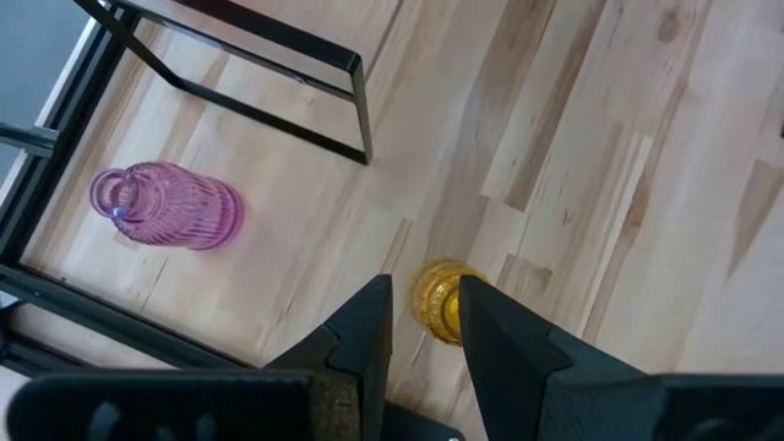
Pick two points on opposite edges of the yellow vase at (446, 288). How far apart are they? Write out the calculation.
True size ≈ 5.0 cm
Endpoints: (429, 330), (458, 262)
Size in the image = √((458 − 429)² + (330 − 262)²) = 74 px
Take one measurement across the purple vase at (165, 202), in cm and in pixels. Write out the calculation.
True size ≈ 5.7 cm
Endpoints: (161, 244), (170, 164)
Size in the image = √((170 − 161)² + (244 − 164)²) = 81 px
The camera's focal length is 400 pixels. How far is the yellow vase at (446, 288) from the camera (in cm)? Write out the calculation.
Distance from the camera = focal length × true size ÷ size in the image = 400 × 5.0 ÷ 74 = 27.0 cm
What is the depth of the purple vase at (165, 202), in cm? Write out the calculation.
Distance from the camera = focal length × true size ÷ size in the image = 400 × 5.7 ÷ 81 = 28.1 cm
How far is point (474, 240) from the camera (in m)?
0.36
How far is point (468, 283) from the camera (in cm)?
10.0
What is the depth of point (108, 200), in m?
0.24
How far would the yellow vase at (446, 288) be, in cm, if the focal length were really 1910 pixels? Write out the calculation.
Distance from the camera = focal length × true size ÷ size in the image = 1910 × 5.0 ÷ 74 = 129.1 cm
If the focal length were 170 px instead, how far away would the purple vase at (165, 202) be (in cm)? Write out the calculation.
Distance from the camera = focal length × true size ÷ size in the image = 170 × 5.7 ÷ 81 = 12.0 cm
